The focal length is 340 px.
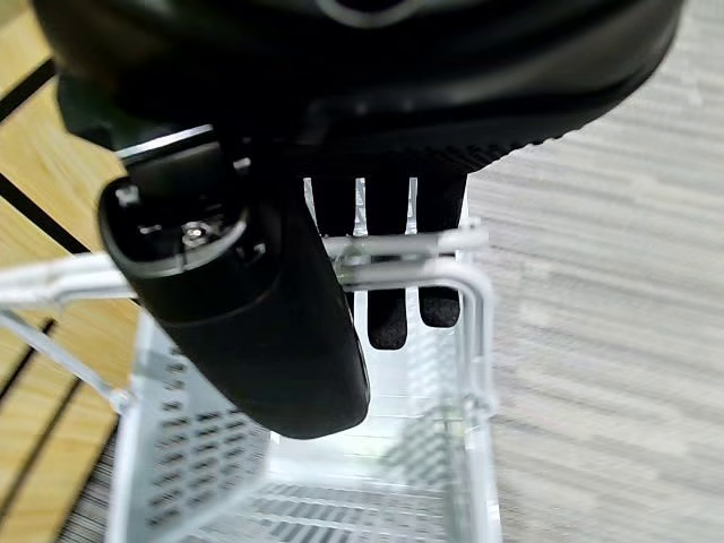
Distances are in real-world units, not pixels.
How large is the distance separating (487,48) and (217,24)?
1.41 inches

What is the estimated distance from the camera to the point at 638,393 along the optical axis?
1.987 ft

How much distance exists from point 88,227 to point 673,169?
1252 mm

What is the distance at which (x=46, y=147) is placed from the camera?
35.4 cm

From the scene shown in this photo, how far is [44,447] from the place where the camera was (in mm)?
426

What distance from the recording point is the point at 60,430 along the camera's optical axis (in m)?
0.445

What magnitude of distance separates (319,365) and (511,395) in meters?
0.633

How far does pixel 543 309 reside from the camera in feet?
2.280

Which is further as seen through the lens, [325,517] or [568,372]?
[568,372]

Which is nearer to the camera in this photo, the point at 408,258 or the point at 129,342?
the point at 408,258

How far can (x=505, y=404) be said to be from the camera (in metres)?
0.609

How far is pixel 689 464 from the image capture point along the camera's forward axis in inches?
21.53

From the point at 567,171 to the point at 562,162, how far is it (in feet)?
0.114

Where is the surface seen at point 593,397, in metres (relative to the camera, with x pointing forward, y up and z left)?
(0.607, -0.204, -0.414)

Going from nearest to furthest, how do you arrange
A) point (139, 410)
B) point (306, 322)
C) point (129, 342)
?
point (306, 322), point (139, 410), point (129, 342)

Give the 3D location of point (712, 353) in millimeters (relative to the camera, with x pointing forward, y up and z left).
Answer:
(632, -132, -660)

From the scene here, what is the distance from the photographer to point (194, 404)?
284 mm

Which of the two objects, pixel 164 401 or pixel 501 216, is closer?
pixel 164 401

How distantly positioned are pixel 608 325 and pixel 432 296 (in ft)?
2.374

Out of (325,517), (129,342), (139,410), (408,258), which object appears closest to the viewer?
(408,258)

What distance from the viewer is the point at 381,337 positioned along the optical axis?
128 millimetres

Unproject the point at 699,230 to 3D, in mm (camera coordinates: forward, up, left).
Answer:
(776, 121, -778)

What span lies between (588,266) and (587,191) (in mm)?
233
